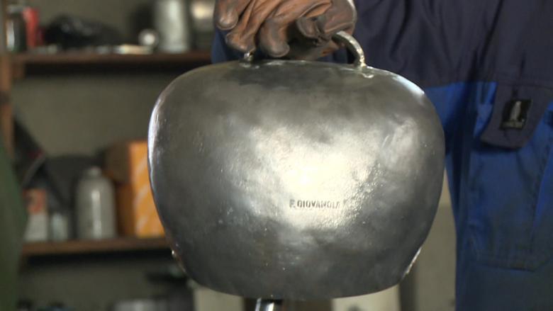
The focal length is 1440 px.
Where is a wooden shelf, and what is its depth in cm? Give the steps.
Position in the image: (104, 62)
Opposite edges: (12, 65), (209, 61)
Span in pixels = √((209 - 12)² + (65 - 61)²) = 197 px
Actual span ≈ 48.6 cm
Distance = focal length · actual span / span in pixels = 1440 · 48.6 / 197 = 355.2 cm
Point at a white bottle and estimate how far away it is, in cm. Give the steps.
Position in the image: (95, 206)
Opposite edges: (93, 167), (97, 239)
Span in pixels = √((97 - 93)² + (239 - 167)²) = 72 px
Actual span ≈ 17.4 cm
Distance = focal length · actual span / span in pixels = 1440 · 17.4 / 72 = 348.0 cm
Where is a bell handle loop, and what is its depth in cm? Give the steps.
Position in the image: (338, 38)
Opposite edges: (244, 54), (361, 48)
Span in pixels = √((361 - 244)² + (54 - 48)²) = 117 px
Actual span ≈ 14.9 cm
Distance = focal length · actual span / span in pixels = 1440 · 14.9 / 117 = 183.4 cm
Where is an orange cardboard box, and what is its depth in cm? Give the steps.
Position in the image: (133, 190)
Opposite edges: (123, 144), (143, 236)
Span in pixels = √((143 - 123)² + (236 - 144)²) = 94 px
Actual span ≈ 23.0 cm
Distance = focal length · actual span / span in pixels = 1440 · 23.0 / 94 = 352.3 cm
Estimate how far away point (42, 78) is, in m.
3.748
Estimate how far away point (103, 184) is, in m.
3.514
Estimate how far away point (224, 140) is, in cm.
175.9
